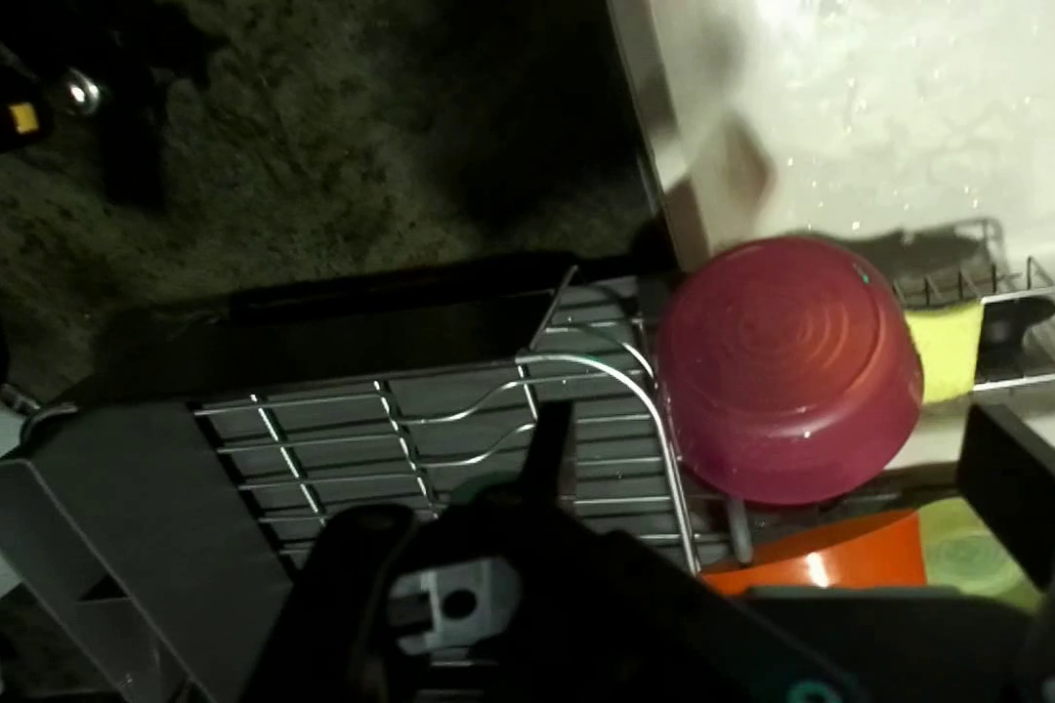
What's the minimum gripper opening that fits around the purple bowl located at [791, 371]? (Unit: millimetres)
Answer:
About 96 millimetres
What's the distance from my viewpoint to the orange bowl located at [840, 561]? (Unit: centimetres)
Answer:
About 34.7 centimetres
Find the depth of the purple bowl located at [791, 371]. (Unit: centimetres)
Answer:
About 27.0 centimetres
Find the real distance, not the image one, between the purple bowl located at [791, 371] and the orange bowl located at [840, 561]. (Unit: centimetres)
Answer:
About 12.8 centimetres
